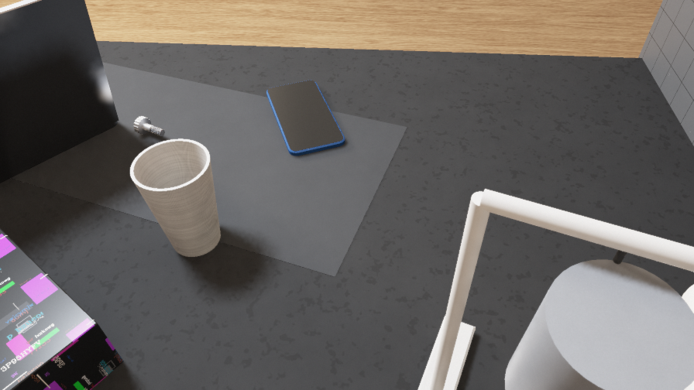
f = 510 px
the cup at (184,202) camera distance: 490 mm
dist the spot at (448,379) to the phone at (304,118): 411 mm
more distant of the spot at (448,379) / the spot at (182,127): The spot at (182,127)
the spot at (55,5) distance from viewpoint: 543 mm
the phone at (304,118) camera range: 719 mm
